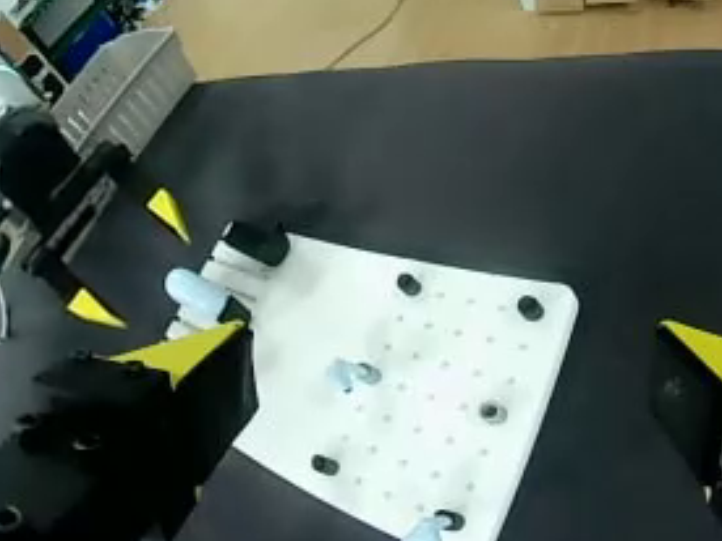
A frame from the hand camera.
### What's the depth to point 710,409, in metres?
0.076

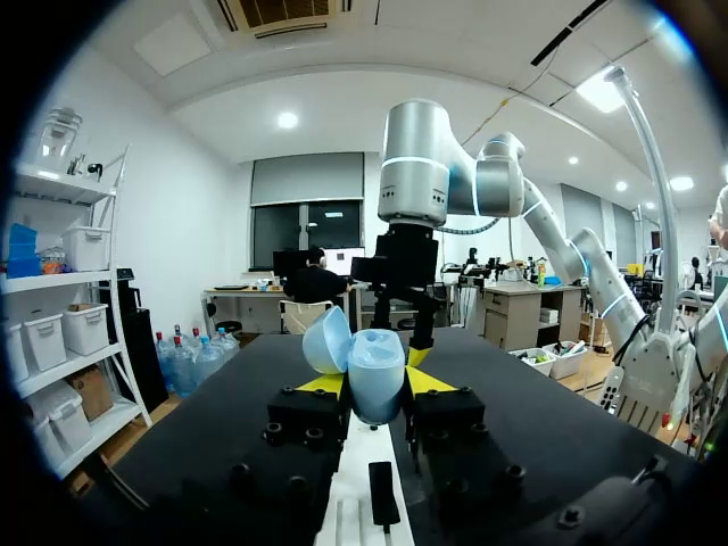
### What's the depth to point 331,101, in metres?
1.759

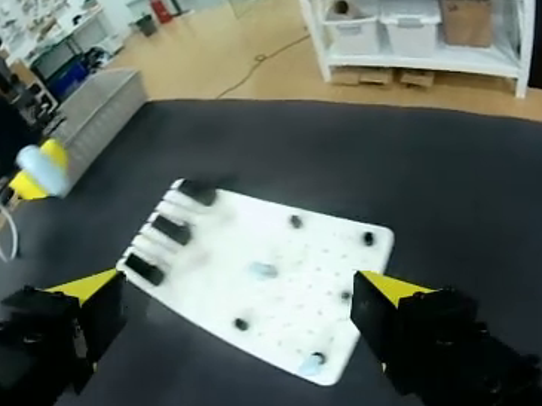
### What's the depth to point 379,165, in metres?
0.347

